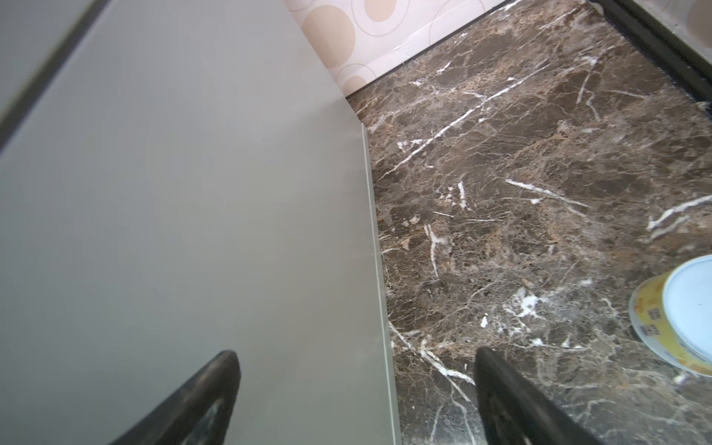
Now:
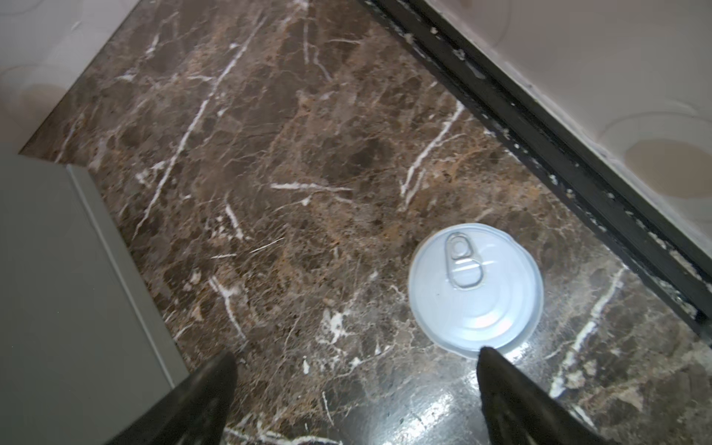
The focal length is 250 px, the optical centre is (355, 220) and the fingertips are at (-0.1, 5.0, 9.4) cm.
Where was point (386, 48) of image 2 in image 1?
[676, 107]
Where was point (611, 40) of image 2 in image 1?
out of view
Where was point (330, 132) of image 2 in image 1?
[582, 157]
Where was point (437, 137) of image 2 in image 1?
out of view
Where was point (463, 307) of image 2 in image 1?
out of view
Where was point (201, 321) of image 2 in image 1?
[406, 250]
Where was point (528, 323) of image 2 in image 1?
out of view
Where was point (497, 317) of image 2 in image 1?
out of view
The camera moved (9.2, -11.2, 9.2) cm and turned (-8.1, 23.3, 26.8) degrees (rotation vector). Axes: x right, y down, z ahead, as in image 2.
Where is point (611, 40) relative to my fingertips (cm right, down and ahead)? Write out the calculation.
Same point in image 1: out of view, so can't triangulate
Depth ~ 17.1 cm
Right of the camera ~ 17.6 cm
Down from the camera ~ -11.6 cm
From the fingertips = (right, down, depth) - fingertips = (17.6, -11.6, 17.1) - (-0.1, 5.0, 9.4) = (17.7, -16.6, 7.7) cm
Between the fingers? no
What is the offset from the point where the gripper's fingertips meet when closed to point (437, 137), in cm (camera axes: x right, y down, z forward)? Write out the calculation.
Same point in image 1: out of view, so can't triangulate
Depth ~ 22.1 cm
Right of the camera ~ 7.2 cm
Down from the camera ~ -6.9 cm
From the fingertips = (right, down, depth) - fingertips = (7.2, -6.9, 22.1) - (-0.1, 5.0, 9.4) = (7.3, -11.9, 12.7) cm
Between the fingers? no
